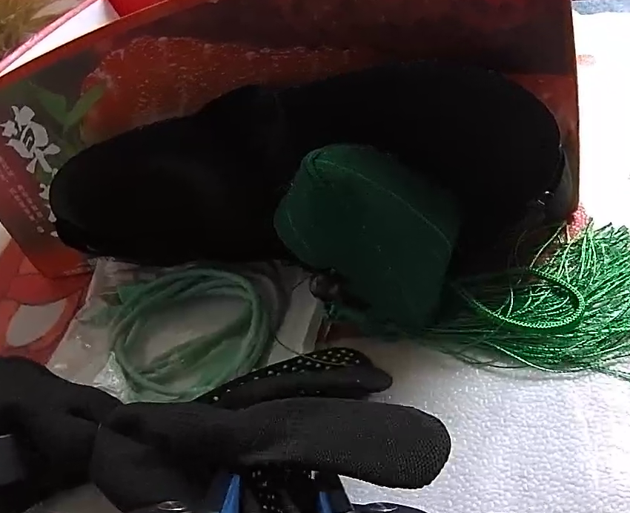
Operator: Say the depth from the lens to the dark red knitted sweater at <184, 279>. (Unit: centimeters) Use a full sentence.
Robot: I can't tell, because I don't see any dark red knitted sweater.
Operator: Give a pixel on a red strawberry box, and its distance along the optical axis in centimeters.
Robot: <341, 19>, 20.1 cm
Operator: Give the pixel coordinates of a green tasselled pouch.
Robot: <370, 234>
